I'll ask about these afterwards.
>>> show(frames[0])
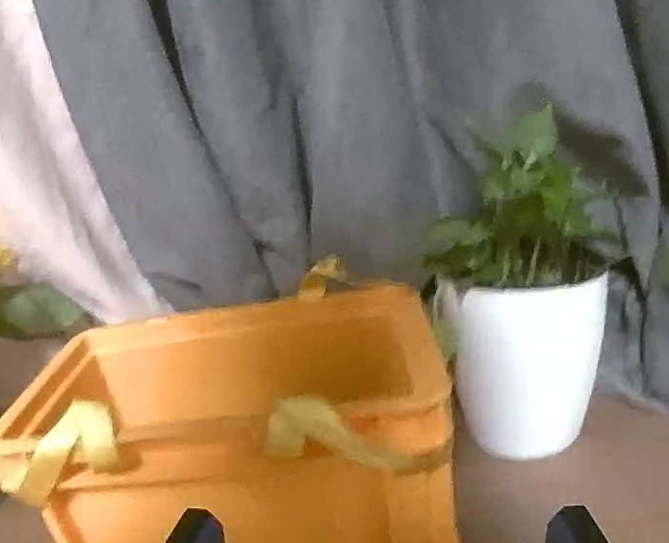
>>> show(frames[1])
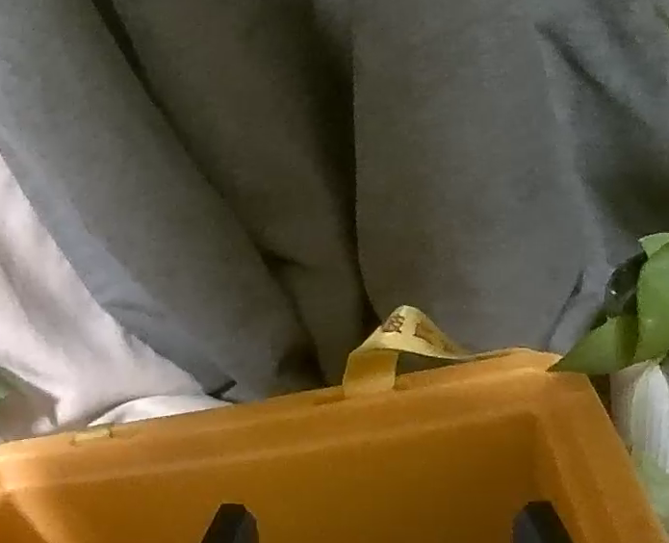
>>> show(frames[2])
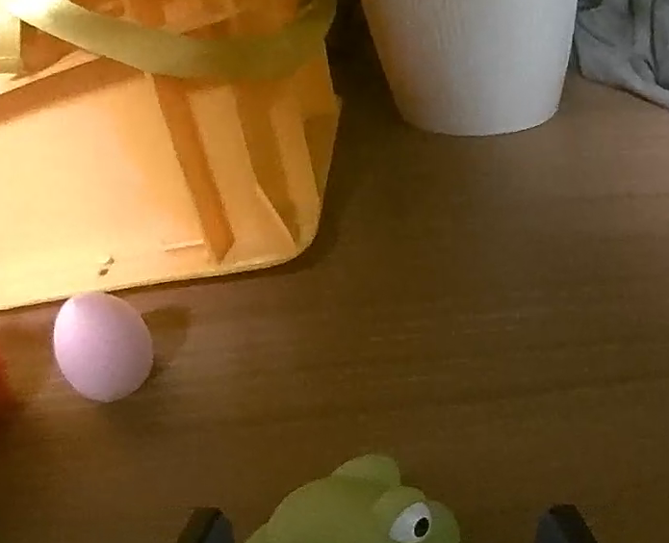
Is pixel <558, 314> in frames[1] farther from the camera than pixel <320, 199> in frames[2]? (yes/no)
yes
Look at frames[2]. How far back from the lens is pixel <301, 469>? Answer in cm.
17.5 centimetres
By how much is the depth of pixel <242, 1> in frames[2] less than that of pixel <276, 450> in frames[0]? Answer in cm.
10.7 centimetres
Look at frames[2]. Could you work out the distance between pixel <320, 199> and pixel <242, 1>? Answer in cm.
10.5 centimetres
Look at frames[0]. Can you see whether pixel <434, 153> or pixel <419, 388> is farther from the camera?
pixel <434, 153>
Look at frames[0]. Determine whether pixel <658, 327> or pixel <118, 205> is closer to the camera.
pixel <658, 327>
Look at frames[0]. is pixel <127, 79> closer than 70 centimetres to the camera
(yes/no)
yes
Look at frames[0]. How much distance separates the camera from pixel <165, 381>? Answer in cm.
48.1 centimetres
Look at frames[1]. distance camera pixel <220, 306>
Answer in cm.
33.2 centimetres
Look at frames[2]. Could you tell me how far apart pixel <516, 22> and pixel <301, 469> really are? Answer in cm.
24.8 centimetres
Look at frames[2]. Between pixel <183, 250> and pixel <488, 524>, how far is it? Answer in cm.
17.3 centimetres
